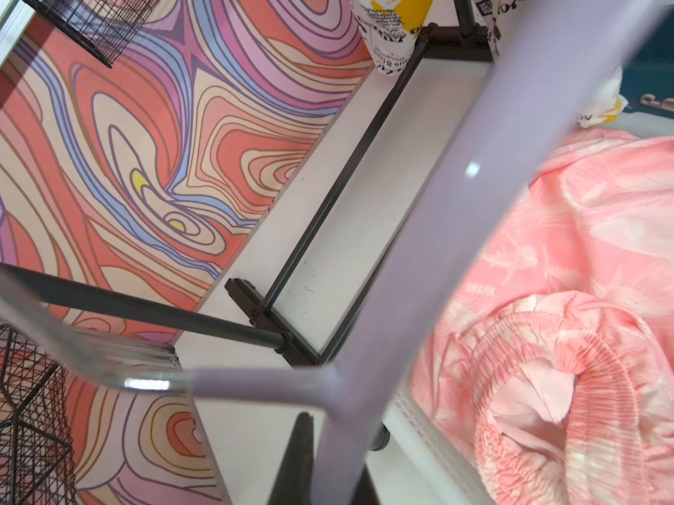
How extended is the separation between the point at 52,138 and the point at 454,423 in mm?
616

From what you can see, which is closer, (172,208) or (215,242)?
(172,208)

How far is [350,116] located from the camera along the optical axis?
0.656m

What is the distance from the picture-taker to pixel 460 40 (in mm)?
534

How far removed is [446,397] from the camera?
30.4 cm

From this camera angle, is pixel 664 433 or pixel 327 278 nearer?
pixel 664 433

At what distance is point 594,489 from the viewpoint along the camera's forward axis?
218 mm

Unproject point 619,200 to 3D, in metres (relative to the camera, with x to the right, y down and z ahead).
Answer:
(0.215, -0.037, 0.259)

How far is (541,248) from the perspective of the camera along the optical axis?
0.286 metres

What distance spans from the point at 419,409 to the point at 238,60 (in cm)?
56.9

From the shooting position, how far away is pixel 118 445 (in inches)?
19.78

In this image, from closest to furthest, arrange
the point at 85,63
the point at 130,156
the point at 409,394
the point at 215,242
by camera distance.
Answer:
the point at 409,394 < the point at 85,63 < the point at 130,156 < the point at 215,242

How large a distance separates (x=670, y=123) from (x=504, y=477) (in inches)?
12.16

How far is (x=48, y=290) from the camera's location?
259 millimetres

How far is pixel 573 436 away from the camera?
236mm

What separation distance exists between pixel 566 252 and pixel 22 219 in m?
0.694

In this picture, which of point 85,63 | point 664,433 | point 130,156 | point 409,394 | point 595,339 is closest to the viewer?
point 664,433

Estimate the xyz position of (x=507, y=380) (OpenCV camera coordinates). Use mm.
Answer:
(122, 87, 242)

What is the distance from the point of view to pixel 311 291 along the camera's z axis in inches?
21.80

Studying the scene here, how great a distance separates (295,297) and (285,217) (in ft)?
0.558

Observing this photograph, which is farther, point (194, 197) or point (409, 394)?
point (194, 197)

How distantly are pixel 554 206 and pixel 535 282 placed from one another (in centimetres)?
6.3

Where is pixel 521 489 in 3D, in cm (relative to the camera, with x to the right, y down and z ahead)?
(13.6, 16.5, 25.0)
